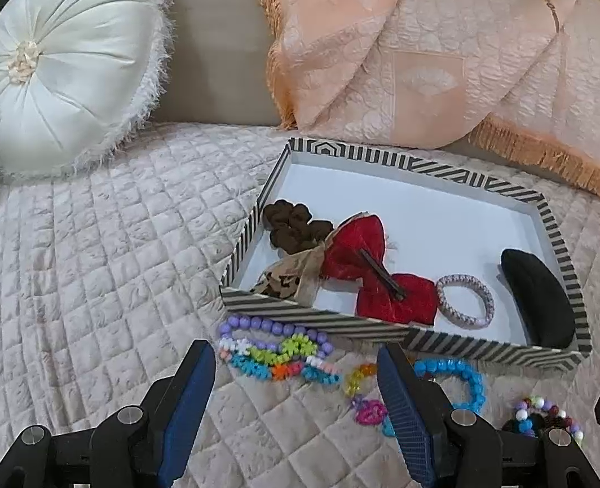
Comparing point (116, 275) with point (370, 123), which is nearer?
point (116, 275)

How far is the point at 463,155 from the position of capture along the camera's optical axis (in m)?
0.47

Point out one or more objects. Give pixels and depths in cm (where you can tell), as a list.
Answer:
- braided pink hair tie (466,302)
- peach fringed blanket (468,22): 35.4 cm
- striped tray (344,330): 25.4 cm
- brown scrunchie (296,228): 32.3 cm
- blue bead bracelet (460,378)
- red bow (369,274): 27.6 cm

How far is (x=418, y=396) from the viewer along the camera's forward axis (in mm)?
83

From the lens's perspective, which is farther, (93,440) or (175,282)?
(175,282)

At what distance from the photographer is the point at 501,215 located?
37.7 cm

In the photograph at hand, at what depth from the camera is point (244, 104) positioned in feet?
1.72

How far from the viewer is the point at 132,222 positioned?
1.170 ft

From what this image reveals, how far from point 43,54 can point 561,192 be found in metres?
0.81

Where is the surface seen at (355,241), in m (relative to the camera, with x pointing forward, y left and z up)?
(0.283, -0.045, 0.003)

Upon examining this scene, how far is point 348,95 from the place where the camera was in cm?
45.7

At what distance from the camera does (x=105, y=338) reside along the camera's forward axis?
0.838 feet

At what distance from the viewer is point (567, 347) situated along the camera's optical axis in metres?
0.25

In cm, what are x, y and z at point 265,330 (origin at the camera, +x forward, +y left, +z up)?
(26.6, 2.7, -6.7)

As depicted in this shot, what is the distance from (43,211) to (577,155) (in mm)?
778

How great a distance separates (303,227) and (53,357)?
259 mm

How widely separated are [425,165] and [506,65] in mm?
189

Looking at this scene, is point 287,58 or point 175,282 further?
point 287,58
